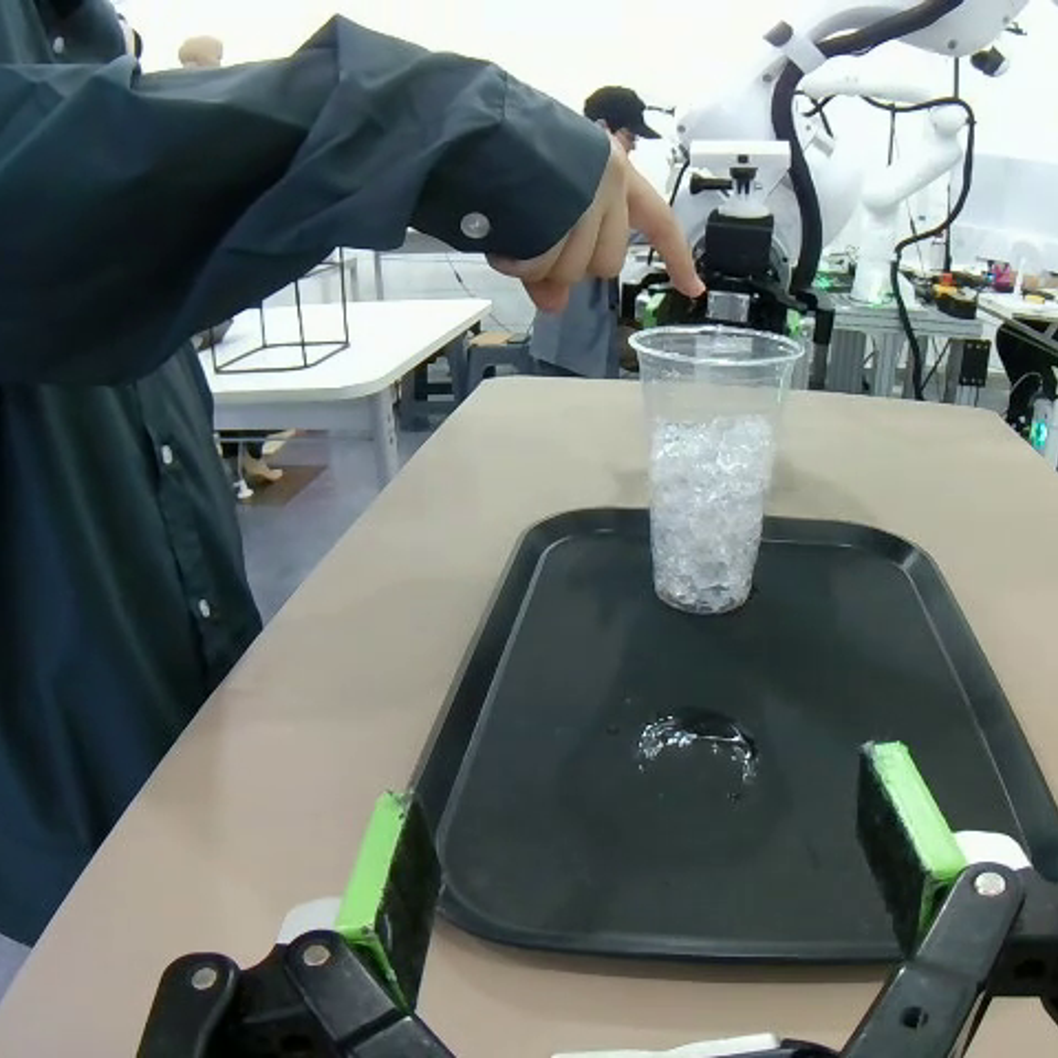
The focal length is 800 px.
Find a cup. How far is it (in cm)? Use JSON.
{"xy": [717, 384], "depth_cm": 37.5}
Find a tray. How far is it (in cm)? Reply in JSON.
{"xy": [638, 776], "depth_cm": 33.0}
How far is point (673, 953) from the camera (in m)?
0.242
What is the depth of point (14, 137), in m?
0.208
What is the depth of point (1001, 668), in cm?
40.6
